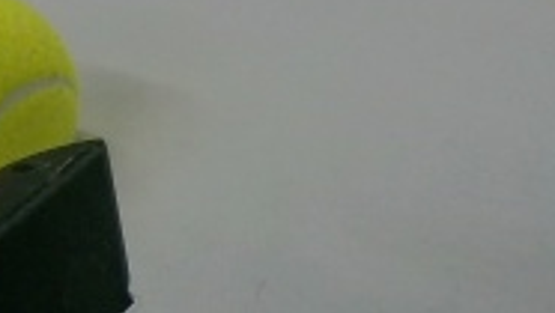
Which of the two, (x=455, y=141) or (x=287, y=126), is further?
(x=287, y=126)

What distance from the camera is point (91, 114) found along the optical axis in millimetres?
256

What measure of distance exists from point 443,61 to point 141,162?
111 mm

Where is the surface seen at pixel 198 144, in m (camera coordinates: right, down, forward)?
(-0.025, -0.004, 0.228)

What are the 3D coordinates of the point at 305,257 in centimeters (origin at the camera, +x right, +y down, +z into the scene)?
(0.8, 2.8, 17.8)

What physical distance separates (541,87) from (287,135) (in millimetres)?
88

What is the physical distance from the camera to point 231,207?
20.0 centimetres

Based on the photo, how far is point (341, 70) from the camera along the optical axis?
243mm

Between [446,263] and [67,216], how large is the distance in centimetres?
10.8

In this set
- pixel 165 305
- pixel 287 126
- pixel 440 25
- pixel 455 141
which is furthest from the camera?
pixel 440 25

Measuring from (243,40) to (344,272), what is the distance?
135 millimetres

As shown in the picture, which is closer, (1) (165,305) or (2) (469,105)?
(1) (165,305)

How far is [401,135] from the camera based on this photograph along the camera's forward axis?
0.681 feet

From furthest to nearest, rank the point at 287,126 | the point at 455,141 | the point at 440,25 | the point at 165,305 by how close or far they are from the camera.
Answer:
the point at 440,25 → the point at 287,126 → the point at 455,141 → the point at 165,305

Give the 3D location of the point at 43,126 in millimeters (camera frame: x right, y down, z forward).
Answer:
(-66, -8, 203)

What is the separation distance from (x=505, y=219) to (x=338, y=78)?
0.300 ft

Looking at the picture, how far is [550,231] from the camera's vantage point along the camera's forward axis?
16.3cm

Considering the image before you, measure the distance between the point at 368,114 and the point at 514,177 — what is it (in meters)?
0.06

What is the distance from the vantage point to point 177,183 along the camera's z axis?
215 millimetres

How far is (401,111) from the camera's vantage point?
0.710 feet

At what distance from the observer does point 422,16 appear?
0.855 feet

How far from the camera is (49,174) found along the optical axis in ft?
0.28
